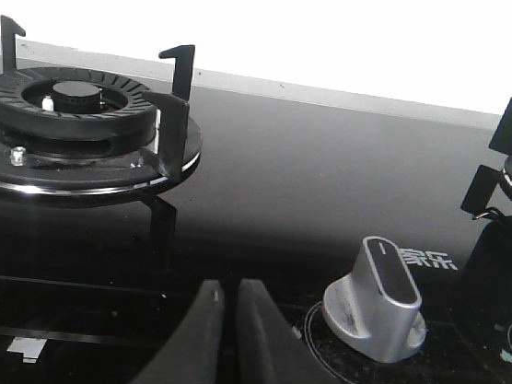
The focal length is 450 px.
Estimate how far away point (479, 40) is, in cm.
56.7
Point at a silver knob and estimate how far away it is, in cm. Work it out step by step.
Position in the image: (378, 298)
Opposite edges: (351, 347), (409, 270)
Size in the image = √((409 - 351)² + (347 - 270)²) = 96 px
Real size ≈ 3.8 cm
Depth = focal length × real size / size in the image = 450 × 3.8 / 96 = 17.8 cm
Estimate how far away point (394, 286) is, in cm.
16.8
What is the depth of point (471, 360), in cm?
19.6
